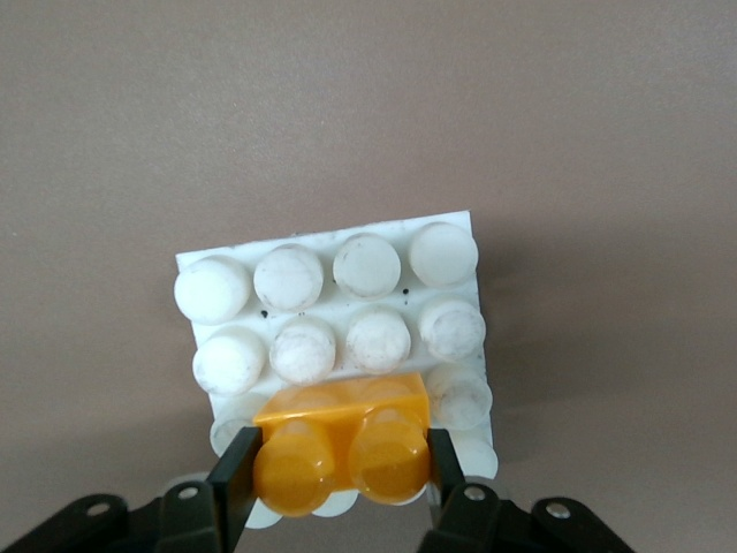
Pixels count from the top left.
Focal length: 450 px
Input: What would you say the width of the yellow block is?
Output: ~5.6 cm
